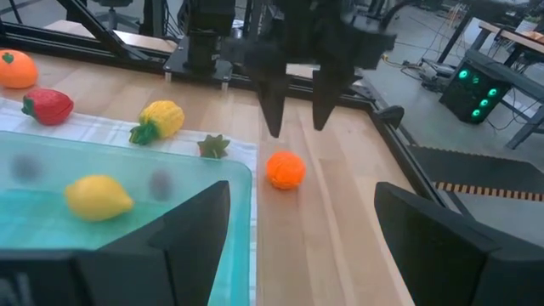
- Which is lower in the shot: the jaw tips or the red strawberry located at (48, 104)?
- The jaw tips.
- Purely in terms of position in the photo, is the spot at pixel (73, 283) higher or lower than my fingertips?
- Lower.
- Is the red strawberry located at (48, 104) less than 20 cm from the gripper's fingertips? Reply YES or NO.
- NO.
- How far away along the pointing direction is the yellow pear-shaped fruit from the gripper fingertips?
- 12.2 cm.
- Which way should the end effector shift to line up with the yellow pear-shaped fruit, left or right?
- Left.
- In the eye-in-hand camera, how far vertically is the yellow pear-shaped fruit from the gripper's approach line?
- 7.4 cm down.
